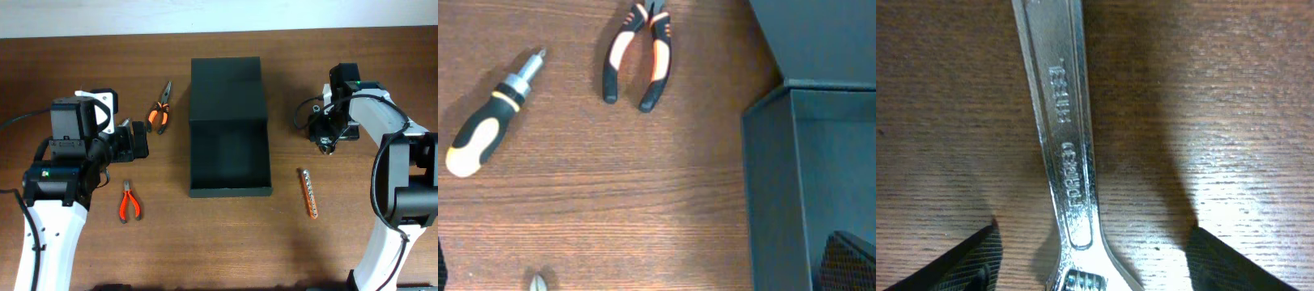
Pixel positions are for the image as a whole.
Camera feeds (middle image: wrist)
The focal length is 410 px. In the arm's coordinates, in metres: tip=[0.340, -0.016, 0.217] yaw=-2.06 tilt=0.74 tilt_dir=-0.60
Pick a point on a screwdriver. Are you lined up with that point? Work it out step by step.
Screwdriver: pixel (492, 115)
Spot straight below the gripper: (602, 235)
Offset right in the image ≈ -0.085 m
Offset up in the image ≈ 0.085 m
Image right, in the arm's axes = (cos(yaw), sin(yaw)) = (cos(-2.06), sin(-2.06)) = (-0.470, -0.883)
Image up, in the arm's axes = (-sin(yaw), cos(yaw)) = (0.883, -0.470)
Move = offset right * image right + offset up * image up = -0.085 * (-0.470, -0.883) + 0.085 * (0.883, -0.470) = (0.115, 0.035) m
Goal = tip + move = (0.340, -0.016) + (0.115, 0.035) = (0.455, 0.019) m
Length of the move = sqrt(0.115^2 + 0.035^2) = 0.120 m
Lined up (within 0.02 m)? 0.120 >= 0.02, so no
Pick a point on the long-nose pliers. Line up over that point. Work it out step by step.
Long-nose pliers: pixel (661, 55)
Spot straight below the gripper: (602, 235)
Offset right in the image ≈ 0.043 m
Offset up in the image ≈ 0.145 m
Image right, in the arm's axes = (cos(yaw), sin(yaw)) = (cos(-2.06), sin(-2.06)) = (-0.470, -0.883)
Image up, in the arm's axes = (-sin(yaw), cos(yaw)) = (0.883, -0.470)
Move = offset right * image right + offset up * image up = 0.043 * (-0.470, -0.883) + 0.145 * (0.883, -0.470) = (0.108, -0.106) m
Goal = tip + move = (0.340, -0.016) + (0.108, -0.106) = (0.448, -0.122) m
Length of the move = sqrt(0.108^2 + (-0.106)^2) = 0.151 m
Lined up to begin with (within 0.02 m)? 0.151 >= 0.02, so no
